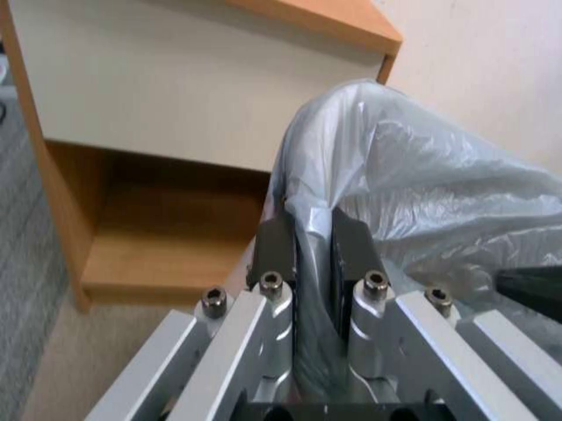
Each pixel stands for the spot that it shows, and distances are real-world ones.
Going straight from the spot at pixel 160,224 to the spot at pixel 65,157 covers 0.203 meters.
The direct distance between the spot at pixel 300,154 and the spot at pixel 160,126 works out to 0.257 meters.
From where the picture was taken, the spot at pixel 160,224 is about 0.542 meters away.
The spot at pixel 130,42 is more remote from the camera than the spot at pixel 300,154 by 0.154 meters.
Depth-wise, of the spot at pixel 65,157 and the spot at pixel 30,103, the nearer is the spot at pixel 30,103.
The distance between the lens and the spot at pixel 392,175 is 0.146 meters.
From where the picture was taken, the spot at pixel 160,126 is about 0.322 meters away.
